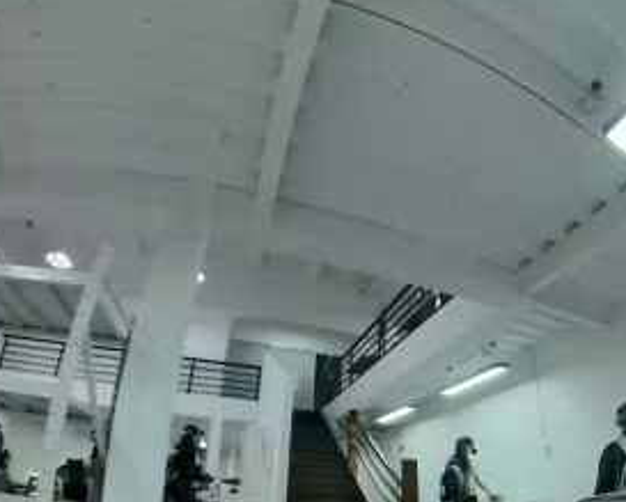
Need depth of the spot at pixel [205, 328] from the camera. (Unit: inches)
299.8in.

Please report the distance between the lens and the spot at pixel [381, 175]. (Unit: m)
2.081m.

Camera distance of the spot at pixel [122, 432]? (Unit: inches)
51.3in.

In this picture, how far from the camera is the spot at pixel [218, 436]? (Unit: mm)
6056mm.

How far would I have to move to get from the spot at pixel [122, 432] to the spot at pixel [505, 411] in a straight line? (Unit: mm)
3918mm.

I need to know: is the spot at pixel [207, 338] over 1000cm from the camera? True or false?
False.

